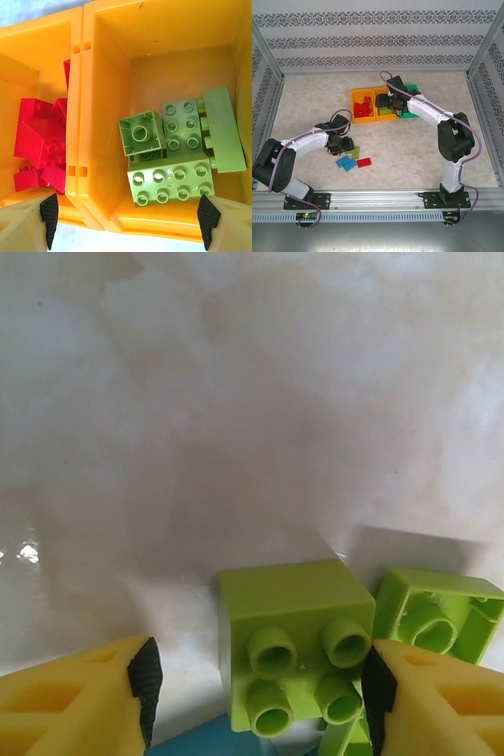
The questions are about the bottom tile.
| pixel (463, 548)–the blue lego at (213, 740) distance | 8.5 cm |
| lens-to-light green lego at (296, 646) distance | 8.7 cm |
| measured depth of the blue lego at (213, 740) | 10.9 cm |
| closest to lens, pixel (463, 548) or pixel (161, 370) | Pixel (161, 370) |
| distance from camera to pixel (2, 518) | 8.4 cm |
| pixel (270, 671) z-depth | 8.4 cm |
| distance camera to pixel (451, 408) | 9.6 cm |
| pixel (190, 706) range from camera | 11.1 cm |
